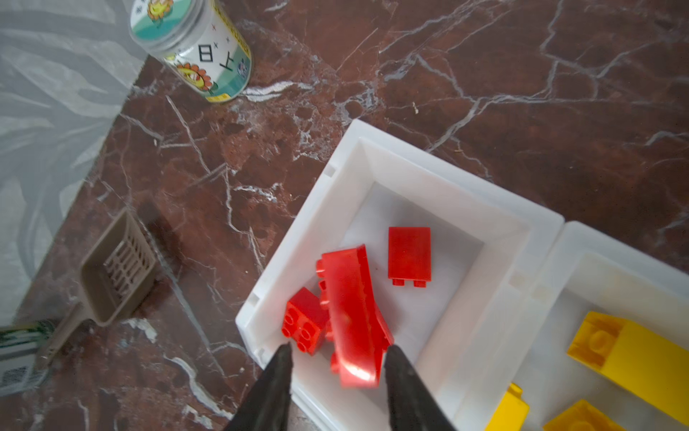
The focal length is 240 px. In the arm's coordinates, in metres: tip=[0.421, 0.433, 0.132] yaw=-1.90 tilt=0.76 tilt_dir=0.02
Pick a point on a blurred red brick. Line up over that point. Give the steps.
Blurred red brick: pixel (354, 317)
Going straight down, the gripper lands at: (363, 326)
Offset right in the picture ≈ -0.006 m
Offset up in the picture ≈ 0.005 m
Picture right, in the arm's axes = (cos(yaw), sin(yaw)) = (cos(-1.90), sin(-1.90)) = (-0.323, -0.946)
Picture up, in the arm's axes = (-sin(yaw), cos(yaw)) = (0.946, -0.323)
Move = offset right * picture right + offset up * picture up = -0.006 * (-0.323, -0.946) + 0.005 * (0.946, -0.323) = (0.007, 0.004) m
Goal = tip + move = (0.421, 0.433) + (0.007, 0.004) = (0.428, 0.437) m
Distance to move = sqrt(0.007^2 + 0.004^2) = 0.008 m
Already lined up (within 0.02 m)? 0.008 < 0.02, so yes
